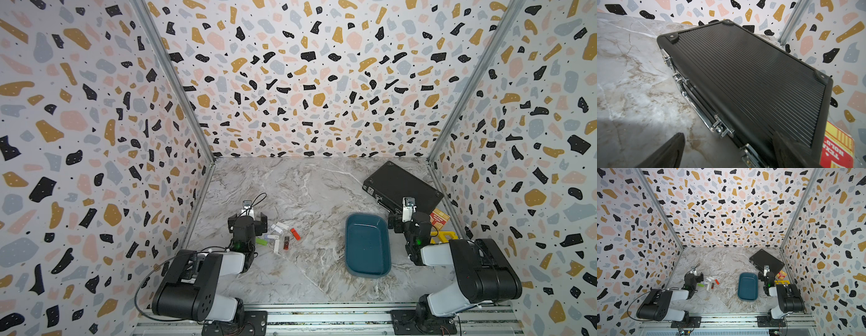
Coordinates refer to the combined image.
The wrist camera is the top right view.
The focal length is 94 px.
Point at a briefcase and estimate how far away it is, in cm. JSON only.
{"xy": [742, 80], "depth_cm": 14.3}
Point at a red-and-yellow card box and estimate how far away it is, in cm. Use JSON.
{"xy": [837, 146], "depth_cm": 14.7}
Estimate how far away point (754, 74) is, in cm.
15.4
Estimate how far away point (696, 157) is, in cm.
12.9
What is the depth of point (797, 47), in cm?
37.5
